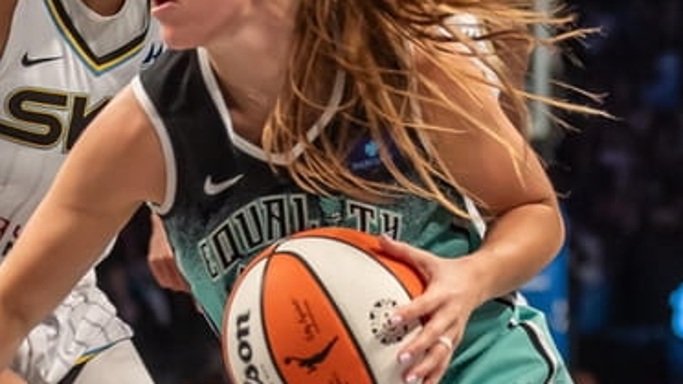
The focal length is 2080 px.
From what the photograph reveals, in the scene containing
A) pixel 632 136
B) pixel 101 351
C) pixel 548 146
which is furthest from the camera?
pixel 632 136

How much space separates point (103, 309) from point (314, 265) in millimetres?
1325

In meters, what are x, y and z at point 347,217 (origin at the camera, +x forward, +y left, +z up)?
(3.23, -0.01, -0.04)

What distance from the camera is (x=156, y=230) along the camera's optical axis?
4.28 m

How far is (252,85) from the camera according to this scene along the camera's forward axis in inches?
128

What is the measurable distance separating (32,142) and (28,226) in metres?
0.83

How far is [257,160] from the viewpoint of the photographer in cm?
323

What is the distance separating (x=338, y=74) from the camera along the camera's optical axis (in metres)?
3.22

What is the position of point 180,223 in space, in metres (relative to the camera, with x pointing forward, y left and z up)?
(3.31, 0.26, -0.05)

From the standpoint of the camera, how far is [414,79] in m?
3.22

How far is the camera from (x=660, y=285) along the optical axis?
15.0 metres

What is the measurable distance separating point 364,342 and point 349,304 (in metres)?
0.06

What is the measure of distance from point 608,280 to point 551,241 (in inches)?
484

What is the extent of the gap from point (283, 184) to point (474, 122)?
311 millimetres

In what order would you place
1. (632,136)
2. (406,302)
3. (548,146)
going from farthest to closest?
(632,136)
(548,146)
(406,302)

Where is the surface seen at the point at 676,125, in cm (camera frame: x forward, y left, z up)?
(1720, -275, 54)

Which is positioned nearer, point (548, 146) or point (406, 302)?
point (406, 302)

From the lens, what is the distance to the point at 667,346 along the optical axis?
49.3ft

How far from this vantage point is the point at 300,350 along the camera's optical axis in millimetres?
3006

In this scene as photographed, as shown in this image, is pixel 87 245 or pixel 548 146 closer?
pixel 87 245

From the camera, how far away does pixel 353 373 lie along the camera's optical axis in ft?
9.82

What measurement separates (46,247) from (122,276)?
1164 centimetres
